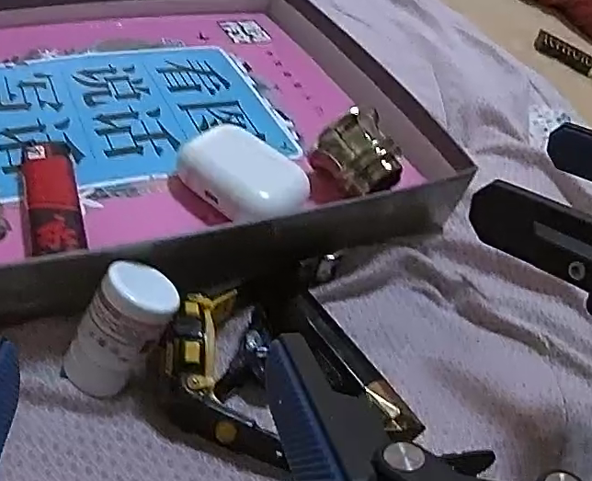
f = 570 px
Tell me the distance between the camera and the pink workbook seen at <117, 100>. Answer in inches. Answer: About 11 inches.
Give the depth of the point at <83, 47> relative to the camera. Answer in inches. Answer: About 12 inches.
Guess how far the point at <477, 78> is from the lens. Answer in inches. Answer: About 17 inches.
